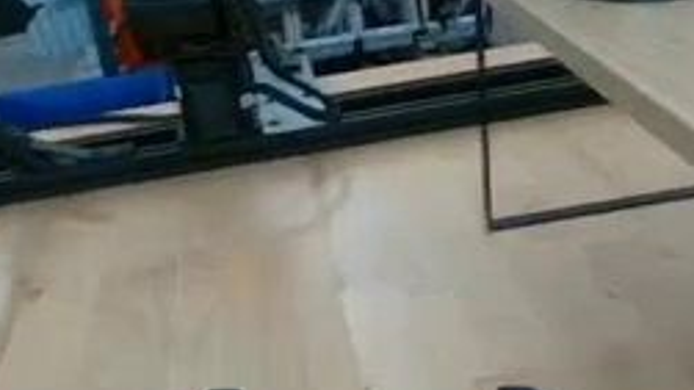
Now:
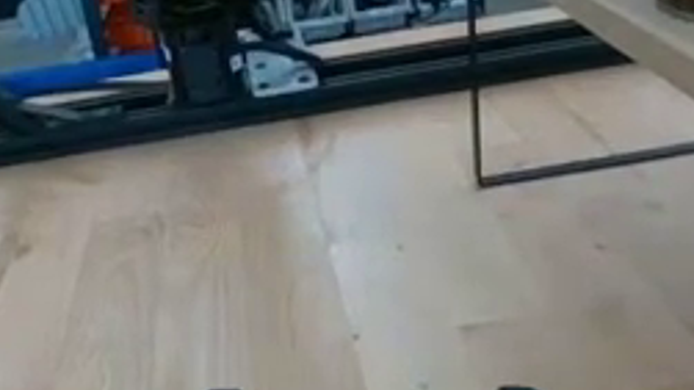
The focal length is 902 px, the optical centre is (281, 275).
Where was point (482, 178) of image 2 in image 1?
[493, 221]
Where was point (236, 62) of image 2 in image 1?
[246, 99]
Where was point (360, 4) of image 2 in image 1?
[368, 22]
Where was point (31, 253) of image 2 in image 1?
[44, 295]
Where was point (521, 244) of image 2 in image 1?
[532, 292]
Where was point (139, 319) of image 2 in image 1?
[152, 368]
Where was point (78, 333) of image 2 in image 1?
[91, 382]
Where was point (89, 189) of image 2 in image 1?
[101, 228]
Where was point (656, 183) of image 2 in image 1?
[667, 228]
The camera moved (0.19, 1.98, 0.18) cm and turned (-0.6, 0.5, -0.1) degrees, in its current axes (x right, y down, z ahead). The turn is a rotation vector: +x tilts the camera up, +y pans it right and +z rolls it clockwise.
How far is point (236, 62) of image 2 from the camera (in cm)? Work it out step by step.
Same point in image 1: (246, 99)
Lens distortion: small
Corrected for the turn = (246, 99) rotated by (0.6, -0.5, 0.1) degrees = (238, 89)
Shift in y = 89 - 62 = 27 px
Pixels from centre = 89 - 275 = -186 px
Depth = (focal length * move down - pixels from centre * move ahead) / shift = (902 * 1.98 - (-186) * 0.18) / 27 = (1785.96 - (-33.48)) / 27 = 1819.44 / 27 = 67.4 cm
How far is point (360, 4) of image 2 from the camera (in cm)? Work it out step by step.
Same point in image 1: (368, 22)
Lens distortion: small
Corrected for the turn = (368, 22) rotated by (0.6, -0.5, 0.1) degrees = (361, 12)
Shift in y = 12 - 4 = 8 px, too small to triangulate
Depth by eye ~ 241.0 cm
